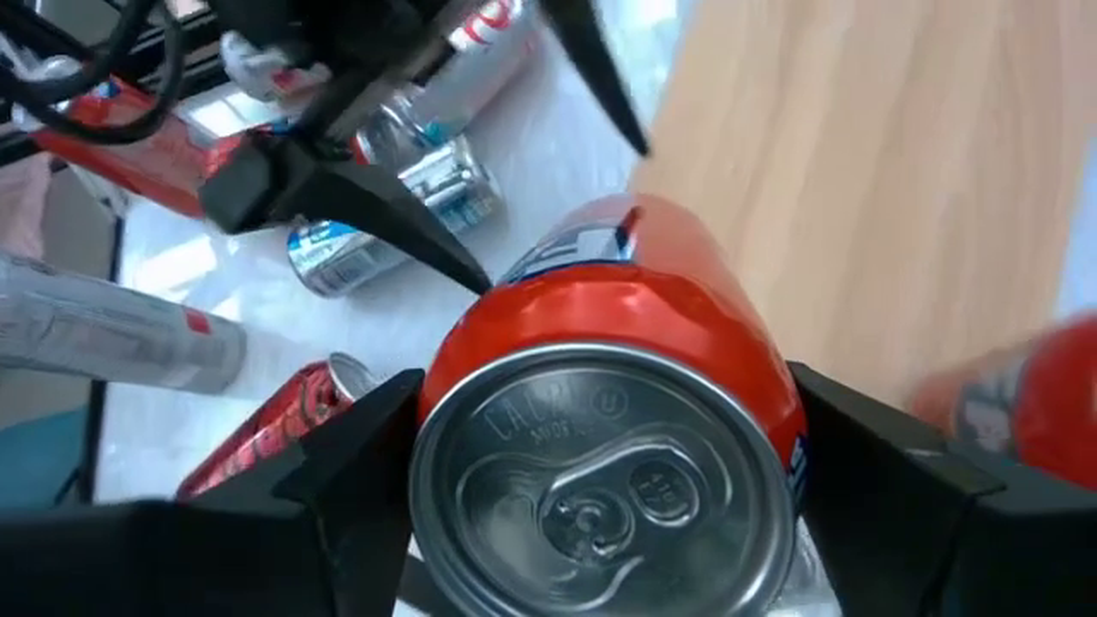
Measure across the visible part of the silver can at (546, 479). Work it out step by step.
Real size ~ 5.3 cm
Edges: (410, 479), (784, 479)
Size in the image = 784 - 410 = 374 px
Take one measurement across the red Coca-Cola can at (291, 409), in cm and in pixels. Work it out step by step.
Real size ~ 11.5 cm
Edges: (191, 473), (362, 365)
Size in the image = sqrt((362 - 191)**2 + (473 - 365)**2) = 202 px
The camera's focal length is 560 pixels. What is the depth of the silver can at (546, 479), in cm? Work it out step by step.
Distance = focal length * real size / size in the image = 560 * 5.3 / 374 = 7.9 cm
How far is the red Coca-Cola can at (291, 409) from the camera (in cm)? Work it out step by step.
Distance = focal length * real size / size in the image = 560 * 11.5 / 202 = 31.9 cm
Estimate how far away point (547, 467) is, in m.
0.080
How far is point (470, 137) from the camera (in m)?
0.404
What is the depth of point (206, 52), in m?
0.514
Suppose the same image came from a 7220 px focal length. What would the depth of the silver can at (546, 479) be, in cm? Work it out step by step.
Distance = focal length * real size / size in the image = 7220 * 5.3 / 374 = 102.3 cm
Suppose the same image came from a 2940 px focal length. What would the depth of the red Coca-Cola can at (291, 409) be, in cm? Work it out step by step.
Distance = focal length * real size / size in the image = 2940 * 11.5 / 202 = 167.4 cm
